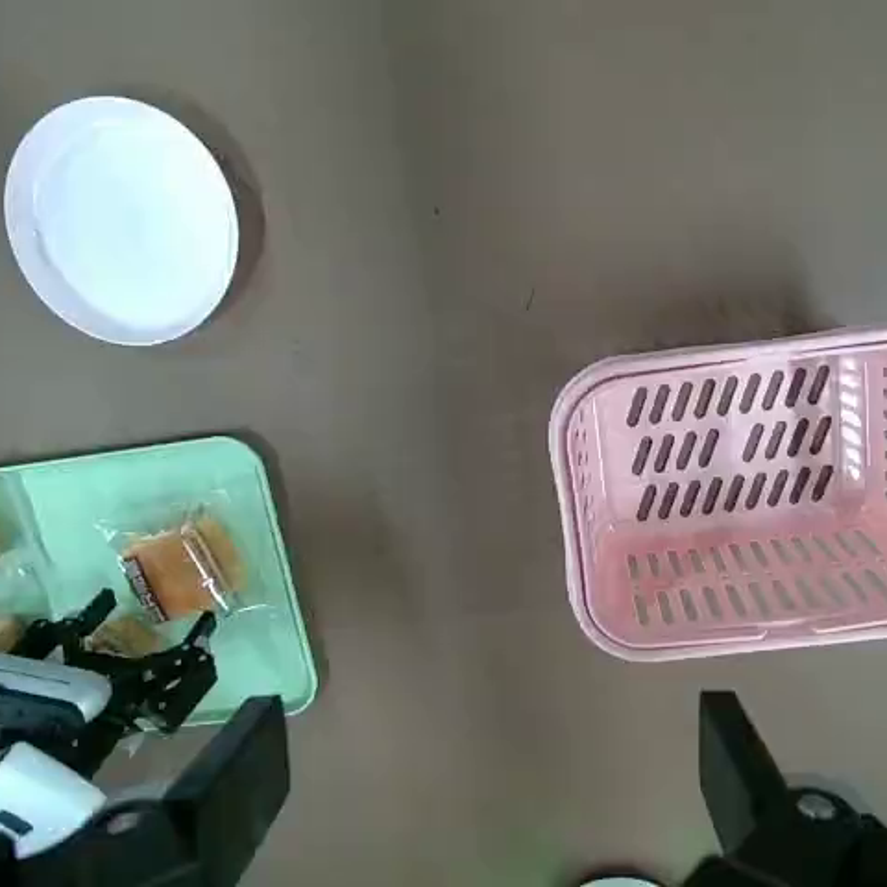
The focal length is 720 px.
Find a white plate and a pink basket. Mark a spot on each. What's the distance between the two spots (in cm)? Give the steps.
White plate: at (122, 230), depth ≈ 56.5 cm
Pink basket: at (788, 490), depth ≈ 59.0 cm
Difference across the image ≈ 57.6 cm
Depth difference = 59.0 - 56.5 = 2.5 cm
Distance = sqrt(difference across the image^2 + depth difference^2) = sqrt(57.6^2 + 2.5^2) = 57.7 cm
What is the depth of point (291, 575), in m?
0.63
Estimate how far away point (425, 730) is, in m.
0.66
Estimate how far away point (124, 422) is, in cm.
60.8
